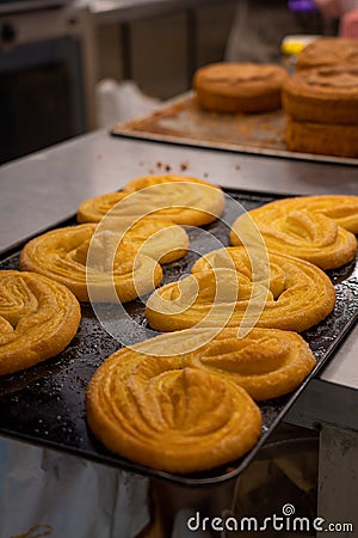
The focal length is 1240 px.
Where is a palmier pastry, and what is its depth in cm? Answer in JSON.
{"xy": [244, 294], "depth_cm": 77.5}
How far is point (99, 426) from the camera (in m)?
0.657
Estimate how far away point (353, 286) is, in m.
0.811
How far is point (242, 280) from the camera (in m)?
0.787
